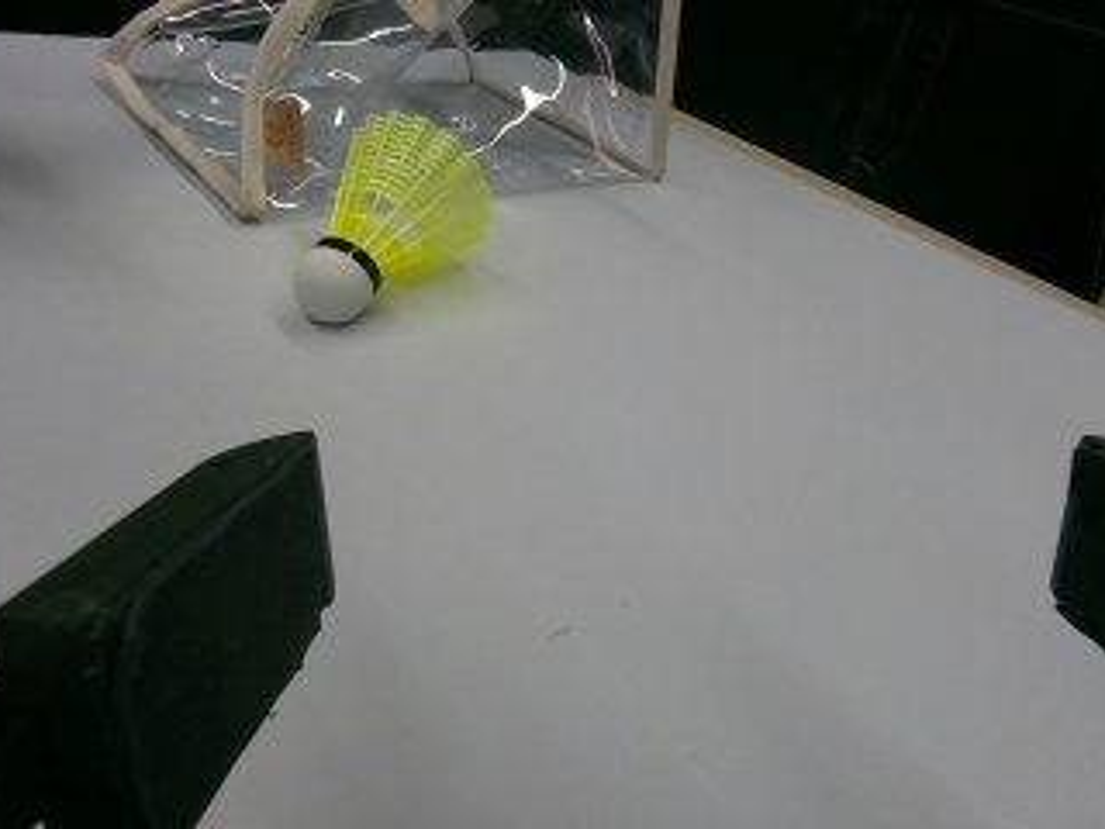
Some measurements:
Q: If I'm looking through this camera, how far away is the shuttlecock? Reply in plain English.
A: Seen from the camera, the shuttlecock lies at a depth of 27.4 centimetres.
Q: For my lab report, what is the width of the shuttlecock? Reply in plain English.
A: The real width of the shuttlecock is roughly 4.7 centimetres.
